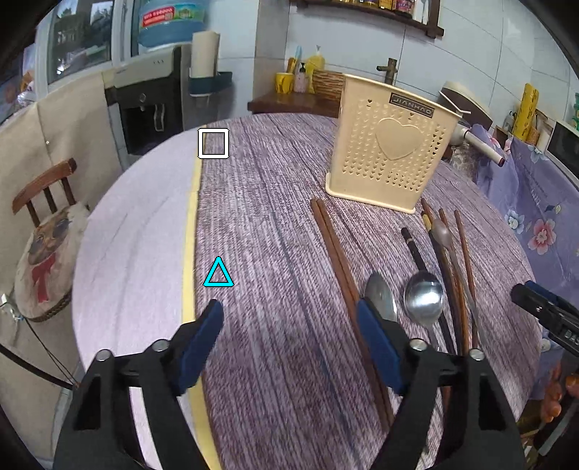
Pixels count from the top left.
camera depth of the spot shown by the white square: 14.5 in.
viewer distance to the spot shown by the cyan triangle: 7.2 in.
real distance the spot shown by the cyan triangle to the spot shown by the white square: 11.4 in.
